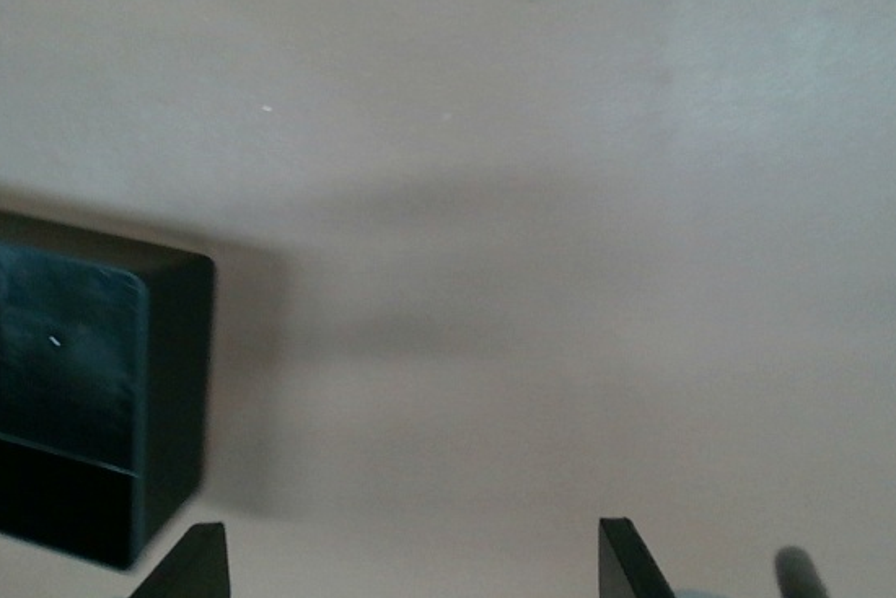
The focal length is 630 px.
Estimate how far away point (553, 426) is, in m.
0.485
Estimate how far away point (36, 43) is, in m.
0.495
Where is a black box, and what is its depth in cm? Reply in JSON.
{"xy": [69, 331], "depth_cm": 52.6}
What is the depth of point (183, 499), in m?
0.513
